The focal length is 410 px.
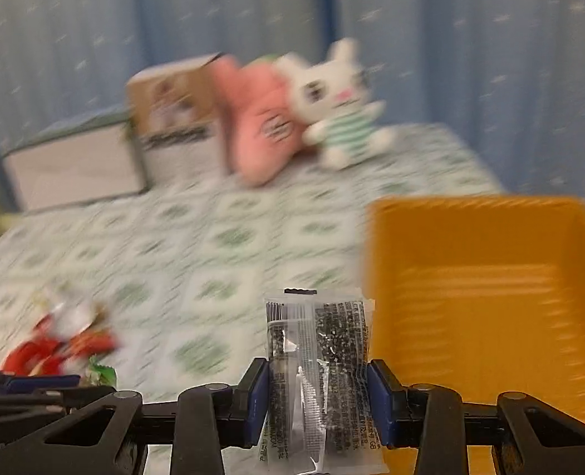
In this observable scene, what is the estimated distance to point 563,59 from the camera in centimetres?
65.0

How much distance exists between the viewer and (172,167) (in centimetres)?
66.3

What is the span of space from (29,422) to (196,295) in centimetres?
31.5

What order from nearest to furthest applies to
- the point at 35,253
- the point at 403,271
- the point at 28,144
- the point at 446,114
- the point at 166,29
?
1. the point at 403,271
2. the point at 35,253
3. the point at 28,144
4. the point at 446,114
5. the point at 166,29

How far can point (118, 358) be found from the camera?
353mm

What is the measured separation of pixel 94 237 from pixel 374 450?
1.779 ft

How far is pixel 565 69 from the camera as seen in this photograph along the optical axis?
657 millimetres

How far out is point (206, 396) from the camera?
0.299ft

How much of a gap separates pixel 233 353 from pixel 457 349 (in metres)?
0.185

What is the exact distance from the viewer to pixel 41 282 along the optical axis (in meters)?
0.481

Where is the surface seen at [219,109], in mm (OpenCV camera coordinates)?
(-115, -200, 627)

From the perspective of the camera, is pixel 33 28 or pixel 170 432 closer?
pixel 170 432

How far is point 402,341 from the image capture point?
315 mm

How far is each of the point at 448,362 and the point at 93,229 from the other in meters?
0.521

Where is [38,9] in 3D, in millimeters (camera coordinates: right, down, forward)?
(-723, -657, 890)

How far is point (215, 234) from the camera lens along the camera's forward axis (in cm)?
50.8

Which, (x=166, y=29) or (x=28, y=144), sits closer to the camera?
(x=28, y=144)

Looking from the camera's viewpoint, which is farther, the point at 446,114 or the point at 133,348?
the point at 446,114

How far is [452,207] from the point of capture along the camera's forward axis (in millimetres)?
371

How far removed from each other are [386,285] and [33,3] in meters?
1.230

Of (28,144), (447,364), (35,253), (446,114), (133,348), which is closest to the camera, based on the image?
(447,364)

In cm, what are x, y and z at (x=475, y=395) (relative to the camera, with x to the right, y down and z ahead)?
(13.2, 11.3, 26.6)

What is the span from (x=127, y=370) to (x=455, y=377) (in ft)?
0.903
